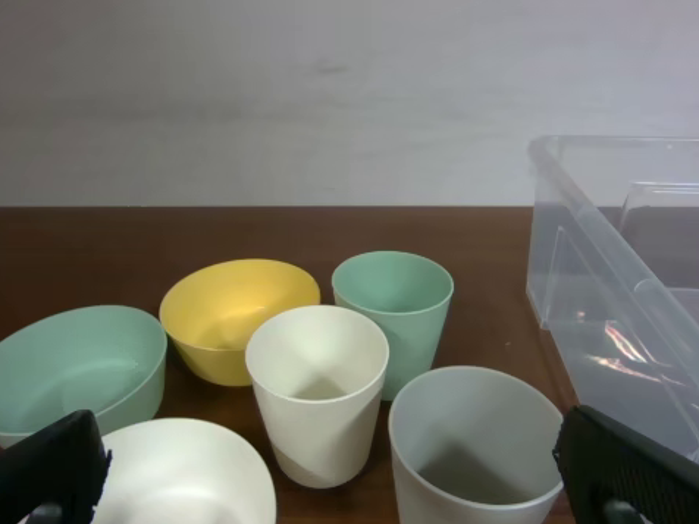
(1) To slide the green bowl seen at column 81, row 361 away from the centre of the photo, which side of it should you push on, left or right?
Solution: Right
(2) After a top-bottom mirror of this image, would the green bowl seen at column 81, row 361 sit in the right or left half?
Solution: Left
